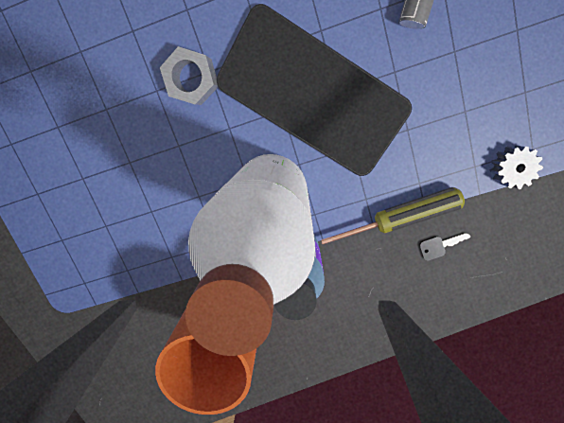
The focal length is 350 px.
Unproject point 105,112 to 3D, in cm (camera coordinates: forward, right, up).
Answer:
(30.7, -15.7, 8.8)

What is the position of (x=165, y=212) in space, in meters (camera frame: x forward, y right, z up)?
(0.331, -0.112, -0.001)

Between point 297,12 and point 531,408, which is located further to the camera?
point 531,408

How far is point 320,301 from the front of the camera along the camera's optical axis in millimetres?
350

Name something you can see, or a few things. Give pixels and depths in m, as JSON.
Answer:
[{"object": "mug", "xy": [202, 374], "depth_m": 0.294}, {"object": "phone", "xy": [311, 91], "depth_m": 0.288}, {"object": "key", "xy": [438, 245], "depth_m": 0.326}, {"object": "gear", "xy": [516, 167], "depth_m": 0.305}, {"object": "screwdriver", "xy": [411, 212], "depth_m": 0.299}, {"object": "bottle", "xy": [249, 240], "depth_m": 0.144}]

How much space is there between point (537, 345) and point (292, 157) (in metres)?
0.549

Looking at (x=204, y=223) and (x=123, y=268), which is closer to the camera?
(x=204, y=223)

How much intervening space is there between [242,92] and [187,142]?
68mm

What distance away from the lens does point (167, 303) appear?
0.358 metres

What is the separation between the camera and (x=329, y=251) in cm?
33.5

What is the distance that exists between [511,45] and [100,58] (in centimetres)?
34.0

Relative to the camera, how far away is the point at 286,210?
0.166 meters

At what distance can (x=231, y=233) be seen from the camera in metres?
0.148

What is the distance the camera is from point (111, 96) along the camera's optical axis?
0.303 m

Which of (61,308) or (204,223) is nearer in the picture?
(204,223)

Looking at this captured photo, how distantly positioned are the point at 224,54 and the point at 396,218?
0.662ft

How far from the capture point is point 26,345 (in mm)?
380

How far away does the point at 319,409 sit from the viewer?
64.9 cm
